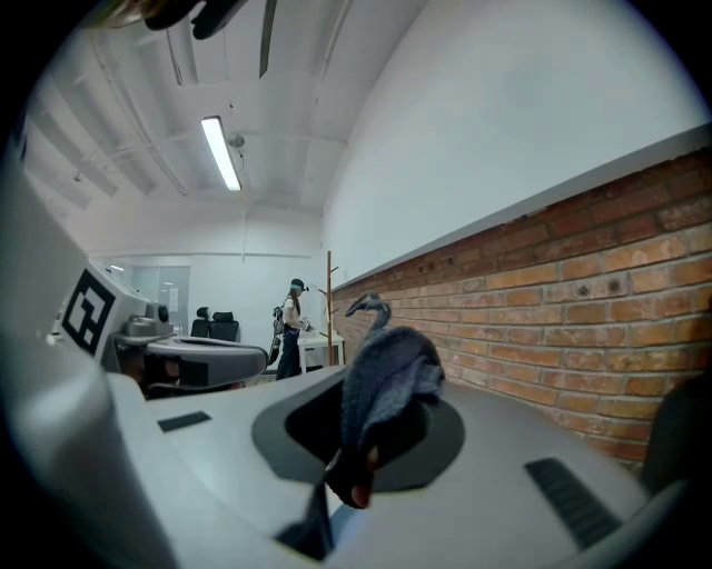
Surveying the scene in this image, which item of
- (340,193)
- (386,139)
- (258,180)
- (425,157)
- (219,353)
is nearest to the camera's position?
(219,353)

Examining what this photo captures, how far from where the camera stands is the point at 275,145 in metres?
1.66

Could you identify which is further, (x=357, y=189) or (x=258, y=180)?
(x=258, y=180)

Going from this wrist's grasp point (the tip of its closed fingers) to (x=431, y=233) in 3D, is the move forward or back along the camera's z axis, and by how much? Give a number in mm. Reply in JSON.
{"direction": "forward", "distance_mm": 475}

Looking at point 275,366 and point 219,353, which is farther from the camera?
point 275,366

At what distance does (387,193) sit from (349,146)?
4.322 feet

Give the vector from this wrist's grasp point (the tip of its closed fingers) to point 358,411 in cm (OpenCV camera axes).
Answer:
(0.5, 0.8, -3.9)

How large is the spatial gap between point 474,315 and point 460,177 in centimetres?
48.4

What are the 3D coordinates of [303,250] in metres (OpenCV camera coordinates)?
(-1.122, -0.602, 3.042)

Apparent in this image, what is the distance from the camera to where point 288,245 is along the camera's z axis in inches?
116.37

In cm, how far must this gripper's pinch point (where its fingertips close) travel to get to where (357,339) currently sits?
169.6

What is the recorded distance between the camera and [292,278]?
9.517 ft

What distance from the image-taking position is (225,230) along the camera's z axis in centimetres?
252.5

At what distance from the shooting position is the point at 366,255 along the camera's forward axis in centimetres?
114.8

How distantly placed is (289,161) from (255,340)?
113.24 inches

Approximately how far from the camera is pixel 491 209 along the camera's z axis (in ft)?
1.18

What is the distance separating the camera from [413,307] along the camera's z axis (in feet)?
2.96

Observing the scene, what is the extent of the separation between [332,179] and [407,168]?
7.066ft

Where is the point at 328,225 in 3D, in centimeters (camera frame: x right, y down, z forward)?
(-52.6, -89.5, 250.9)

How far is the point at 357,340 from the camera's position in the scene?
1.71 metres

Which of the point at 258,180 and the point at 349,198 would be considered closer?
the point at 349,198

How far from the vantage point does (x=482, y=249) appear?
1.740ft

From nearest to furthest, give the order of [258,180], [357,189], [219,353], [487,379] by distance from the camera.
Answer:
[219,353] < [487,379] < [357,189] < [258,180]

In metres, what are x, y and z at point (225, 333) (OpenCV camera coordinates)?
(-2.172, 0.819, 2.163)

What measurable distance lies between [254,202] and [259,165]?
3.417 ft

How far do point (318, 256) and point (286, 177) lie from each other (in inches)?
59.04

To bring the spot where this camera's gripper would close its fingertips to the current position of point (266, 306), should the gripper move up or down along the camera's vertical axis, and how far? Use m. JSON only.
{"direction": "down", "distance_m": 0.360}
